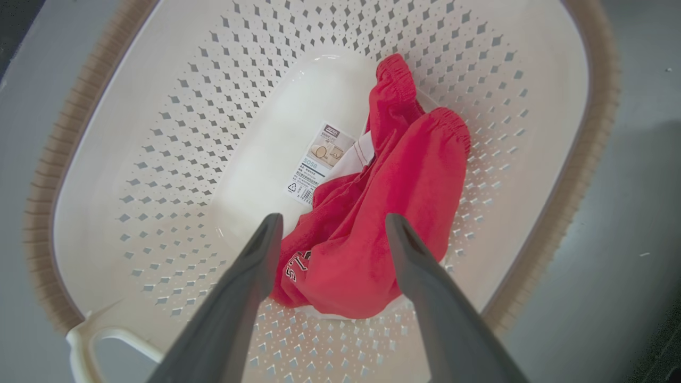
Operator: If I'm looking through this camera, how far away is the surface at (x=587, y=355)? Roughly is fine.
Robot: 25 cm
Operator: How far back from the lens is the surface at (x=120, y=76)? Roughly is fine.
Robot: 14 cm
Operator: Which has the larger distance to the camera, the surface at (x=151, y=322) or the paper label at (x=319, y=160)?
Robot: the paper label at (x=319, y=160)
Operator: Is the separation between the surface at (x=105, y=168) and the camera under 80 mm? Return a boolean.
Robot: false
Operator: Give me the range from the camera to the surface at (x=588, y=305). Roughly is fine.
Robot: 27 cm
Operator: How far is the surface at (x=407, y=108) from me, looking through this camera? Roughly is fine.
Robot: 22 cm
